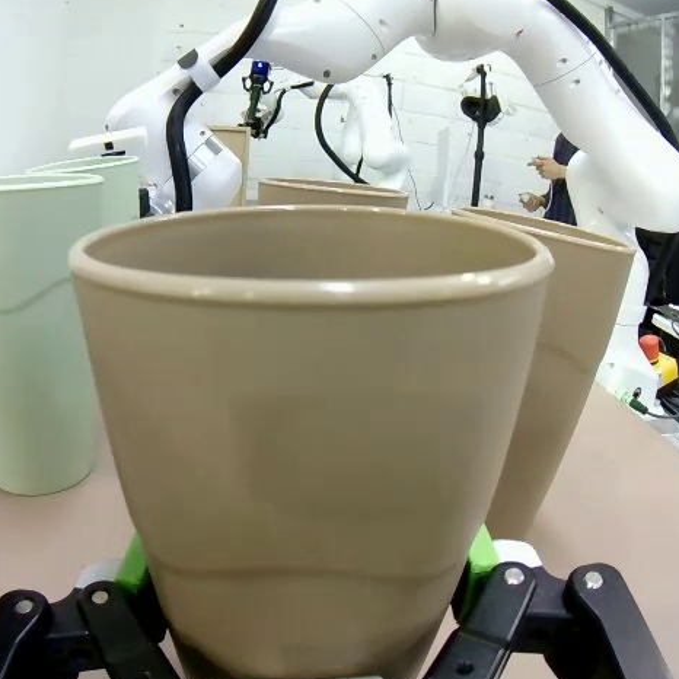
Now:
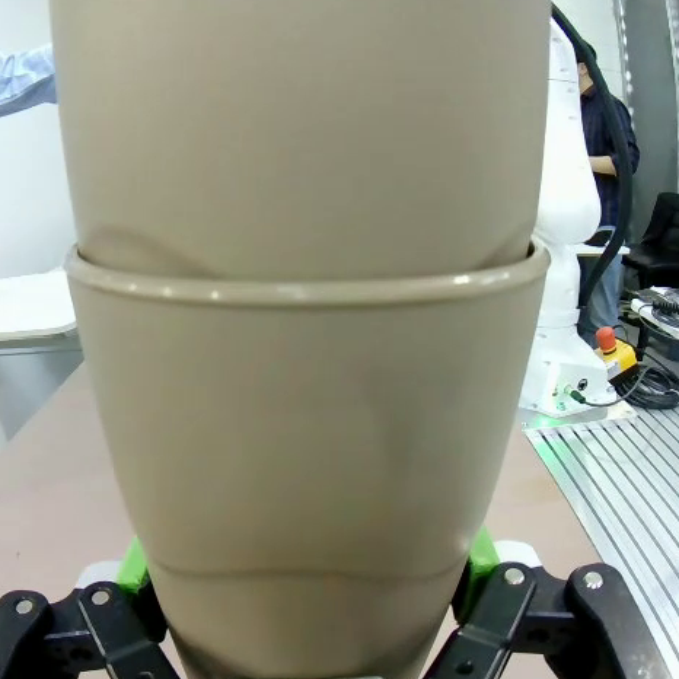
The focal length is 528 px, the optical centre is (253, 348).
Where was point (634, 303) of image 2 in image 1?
[656, 318]
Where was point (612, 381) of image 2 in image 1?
[658, 393]
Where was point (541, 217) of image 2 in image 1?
[634, 193]
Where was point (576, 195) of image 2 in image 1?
[675, 174]
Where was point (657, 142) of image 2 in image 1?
hidden
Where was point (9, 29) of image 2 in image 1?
out of view
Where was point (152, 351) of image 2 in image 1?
moved
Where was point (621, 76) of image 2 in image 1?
hidden
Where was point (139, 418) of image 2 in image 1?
moved
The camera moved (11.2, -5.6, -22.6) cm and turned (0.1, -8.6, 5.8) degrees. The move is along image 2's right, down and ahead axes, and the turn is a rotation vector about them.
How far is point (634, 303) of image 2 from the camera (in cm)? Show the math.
Same point in image 1: (656, 318)
Lens distortion: too large to triangulate
Depth: about 99.8 cm
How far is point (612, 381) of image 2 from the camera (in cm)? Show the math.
Same point in image 1: (658, 393)
Lens distortion: too large to triangulate
Depth: about 83.3 cm
